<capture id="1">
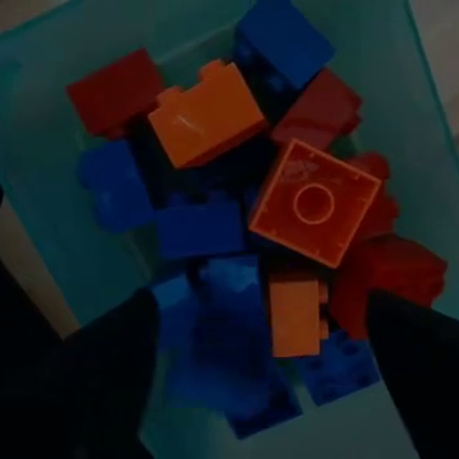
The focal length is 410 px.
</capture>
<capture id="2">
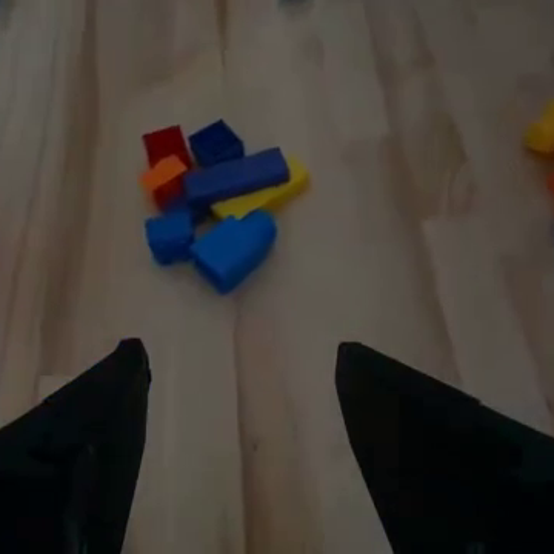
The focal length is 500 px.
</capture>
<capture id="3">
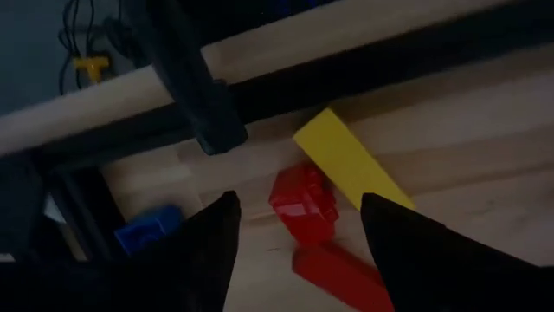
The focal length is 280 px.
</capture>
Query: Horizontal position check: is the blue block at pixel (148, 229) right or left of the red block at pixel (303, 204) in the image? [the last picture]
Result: left
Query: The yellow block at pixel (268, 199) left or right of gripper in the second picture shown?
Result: right
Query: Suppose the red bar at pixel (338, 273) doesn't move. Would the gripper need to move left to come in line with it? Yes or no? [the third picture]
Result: no
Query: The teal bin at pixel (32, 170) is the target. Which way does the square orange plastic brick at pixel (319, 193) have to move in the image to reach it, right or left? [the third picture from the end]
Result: left
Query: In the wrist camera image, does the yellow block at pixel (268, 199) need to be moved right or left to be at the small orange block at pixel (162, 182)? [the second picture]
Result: left
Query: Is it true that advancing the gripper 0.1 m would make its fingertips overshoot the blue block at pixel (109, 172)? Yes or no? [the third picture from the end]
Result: yes
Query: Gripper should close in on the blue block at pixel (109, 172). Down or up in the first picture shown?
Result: up
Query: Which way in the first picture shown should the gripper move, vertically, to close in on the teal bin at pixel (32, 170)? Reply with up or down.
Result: up
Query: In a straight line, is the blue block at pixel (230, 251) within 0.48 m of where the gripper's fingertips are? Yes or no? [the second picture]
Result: yes
